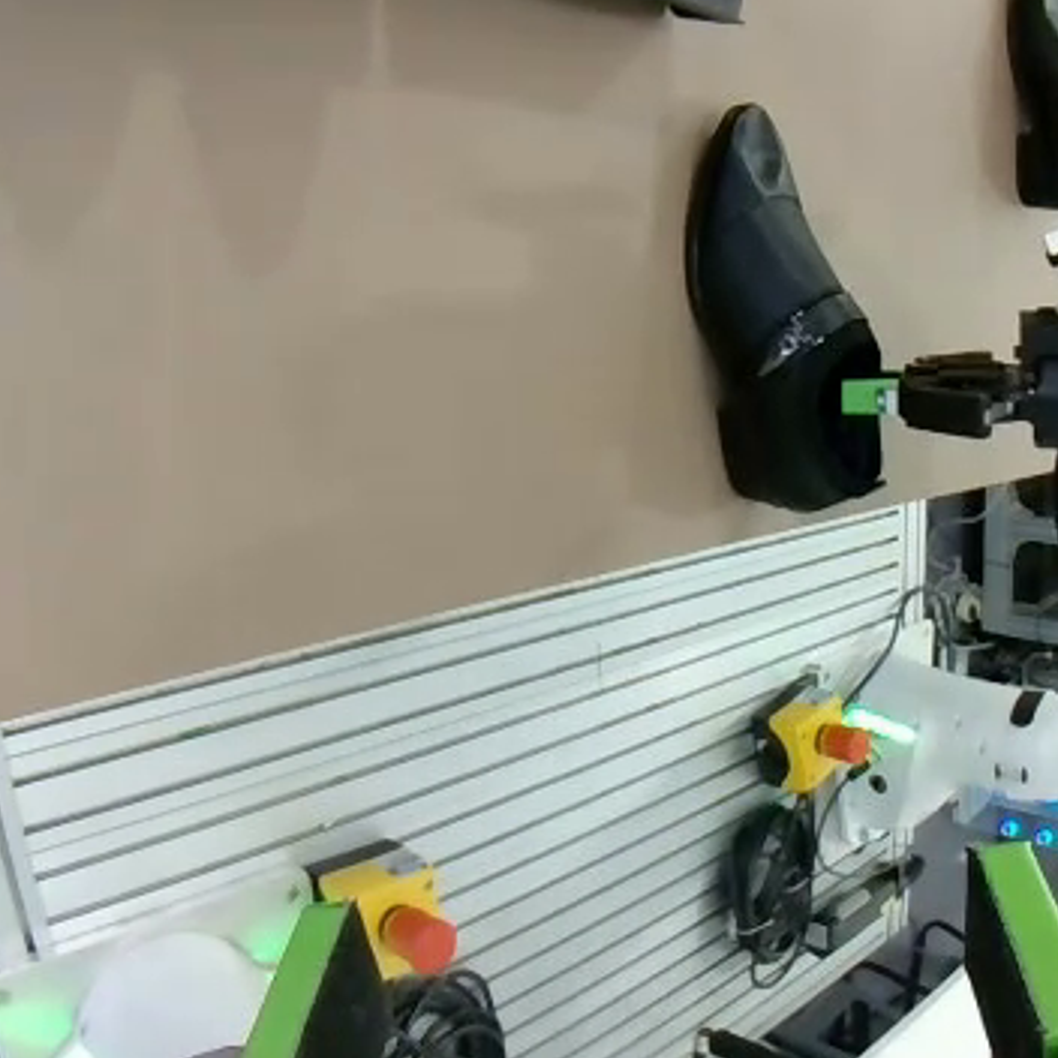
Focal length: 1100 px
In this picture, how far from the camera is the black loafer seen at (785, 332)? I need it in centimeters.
67.5 cm
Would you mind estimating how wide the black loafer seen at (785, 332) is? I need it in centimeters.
9.9 cm
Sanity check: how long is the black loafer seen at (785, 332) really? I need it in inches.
10.7 in
